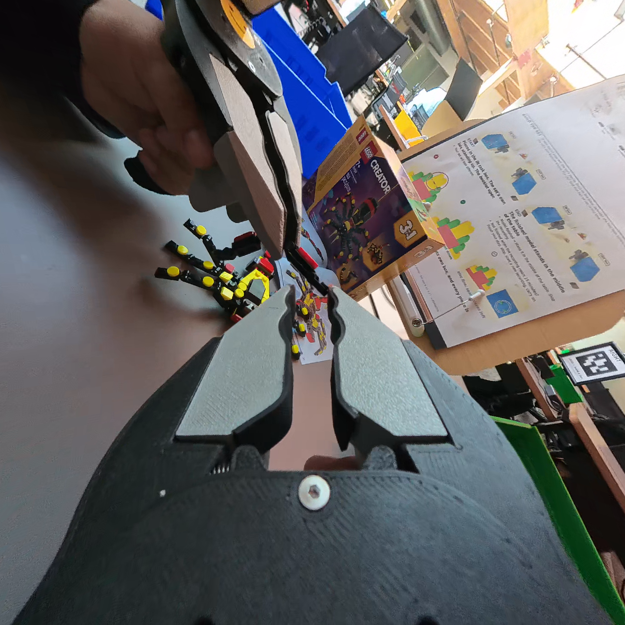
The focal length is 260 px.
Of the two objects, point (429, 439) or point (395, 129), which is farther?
point (395, 129)

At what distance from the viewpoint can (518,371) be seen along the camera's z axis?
5.278ft

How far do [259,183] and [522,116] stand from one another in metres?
0.46

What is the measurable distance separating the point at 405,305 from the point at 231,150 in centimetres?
27.5

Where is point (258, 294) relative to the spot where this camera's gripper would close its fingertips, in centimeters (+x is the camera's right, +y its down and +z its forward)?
(-4.7, -0.2, 8.1)

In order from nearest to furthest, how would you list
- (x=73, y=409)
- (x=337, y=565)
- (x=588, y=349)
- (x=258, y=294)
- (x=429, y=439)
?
1. (x=337, y=565)
2. (x=429, y=439)
3. (x=73, y=409)
4. (x=258, y=294)
5. (x=588, y=349)

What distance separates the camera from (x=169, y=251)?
21.6 cm

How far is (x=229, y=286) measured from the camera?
230 millimetres

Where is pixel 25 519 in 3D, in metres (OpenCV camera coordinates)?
(-0.123, 0.088, 0.112)

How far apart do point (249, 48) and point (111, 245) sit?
15.6 centimetres

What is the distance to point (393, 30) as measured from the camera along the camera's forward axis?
1185 mm

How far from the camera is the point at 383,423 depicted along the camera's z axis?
66mm

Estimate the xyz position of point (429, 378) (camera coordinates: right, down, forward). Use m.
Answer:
(0.036, 0.020, 0.079)

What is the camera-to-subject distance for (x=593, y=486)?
4.166ft

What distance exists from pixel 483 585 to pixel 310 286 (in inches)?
11.42

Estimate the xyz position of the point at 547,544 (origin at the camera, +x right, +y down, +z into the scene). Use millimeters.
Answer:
(42, 41, 47)

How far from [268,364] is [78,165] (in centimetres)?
23.3

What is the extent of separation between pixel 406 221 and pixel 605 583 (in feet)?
1.57

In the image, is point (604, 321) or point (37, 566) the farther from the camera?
point (604, 321)

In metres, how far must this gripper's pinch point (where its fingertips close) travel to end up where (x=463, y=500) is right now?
0.12

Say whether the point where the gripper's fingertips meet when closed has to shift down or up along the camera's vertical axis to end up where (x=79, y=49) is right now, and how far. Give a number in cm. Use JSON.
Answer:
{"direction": "up", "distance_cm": 14.6}

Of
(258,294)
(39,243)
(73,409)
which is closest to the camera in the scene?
(73,409)

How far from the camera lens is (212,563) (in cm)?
4.1

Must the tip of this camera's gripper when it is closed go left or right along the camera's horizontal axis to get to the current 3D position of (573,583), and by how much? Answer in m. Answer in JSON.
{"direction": "right", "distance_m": 0.043}

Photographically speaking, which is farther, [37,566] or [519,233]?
[519,233]

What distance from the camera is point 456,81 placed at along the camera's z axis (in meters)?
1.71

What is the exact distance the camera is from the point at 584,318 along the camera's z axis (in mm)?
300
